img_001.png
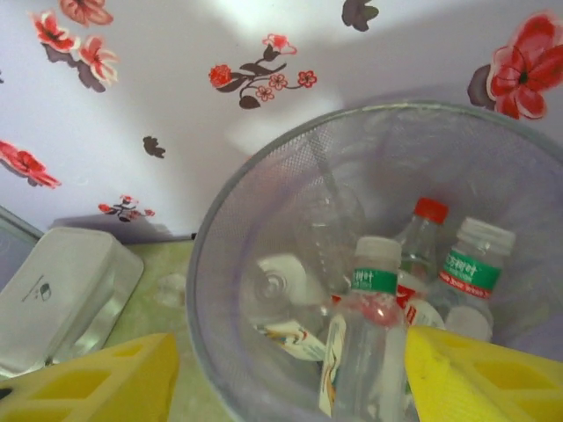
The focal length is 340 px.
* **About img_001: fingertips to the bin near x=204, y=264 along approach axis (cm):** 15
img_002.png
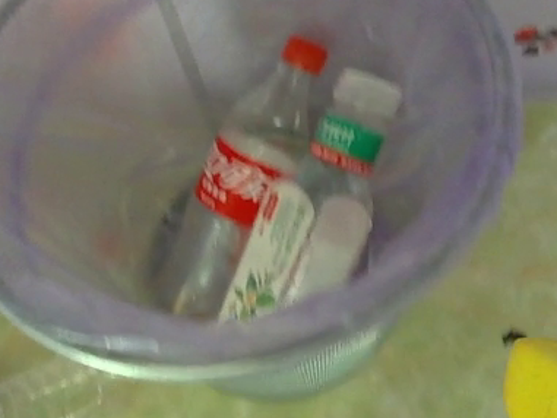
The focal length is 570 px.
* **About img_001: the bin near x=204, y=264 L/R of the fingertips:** left
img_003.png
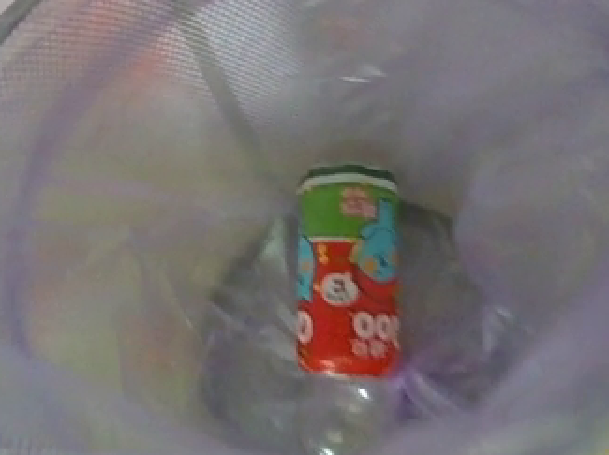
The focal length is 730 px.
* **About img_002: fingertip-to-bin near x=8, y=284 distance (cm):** 16
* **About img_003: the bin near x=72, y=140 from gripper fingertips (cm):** 24
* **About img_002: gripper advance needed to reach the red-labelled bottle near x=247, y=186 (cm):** 26
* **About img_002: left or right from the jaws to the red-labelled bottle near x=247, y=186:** right
